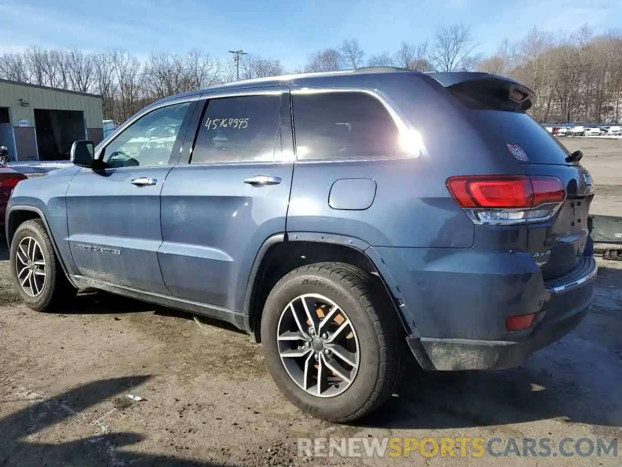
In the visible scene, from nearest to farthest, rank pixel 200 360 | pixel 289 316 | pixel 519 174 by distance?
1. pixel 519 174
2. pixel 289 316
3. pixel 200 360

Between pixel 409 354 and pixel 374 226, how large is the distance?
78 cm

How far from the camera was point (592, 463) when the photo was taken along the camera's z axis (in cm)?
239

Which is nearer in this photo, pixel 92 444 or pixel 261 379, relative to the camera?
pixel 92 444

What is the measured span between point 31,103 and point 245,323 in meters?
35.8

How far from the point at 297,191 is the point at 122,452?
5.36ft

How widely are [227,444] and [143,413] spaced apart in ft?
2.00

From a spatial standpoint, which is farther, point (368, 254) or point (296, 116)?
point (296, 116)

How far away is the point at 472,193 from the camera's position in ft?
7.52

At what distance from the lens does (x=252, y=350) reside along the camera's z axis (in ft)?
12.1

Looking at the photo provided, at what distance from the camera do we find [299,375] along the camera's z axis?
112 inches

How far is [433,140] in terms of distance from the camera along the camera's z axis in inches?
96.4

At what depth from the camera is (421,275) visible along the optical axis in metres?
2.36

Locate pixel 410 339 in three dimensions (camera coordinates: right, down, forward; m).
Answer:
(0.50, 0.53, 2.45)

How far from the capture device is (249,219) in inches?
115

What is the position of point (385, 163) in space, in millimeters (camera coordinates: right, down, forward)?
(385, -361, 2526)

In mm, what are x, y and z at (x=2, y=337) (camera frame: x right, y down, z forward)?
(-2514, 845, 3952)

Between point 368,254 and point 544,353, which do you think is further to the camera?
point 544,353

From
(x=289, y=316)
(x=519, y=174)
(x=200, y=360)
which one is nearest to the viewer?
(x=519, y=174)

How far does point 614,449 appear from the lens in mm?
2498

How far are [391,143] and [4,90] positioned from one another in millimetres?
35342

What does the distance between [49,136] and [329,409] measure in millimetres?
40992

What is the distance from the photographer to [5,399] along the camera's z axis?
117 inches
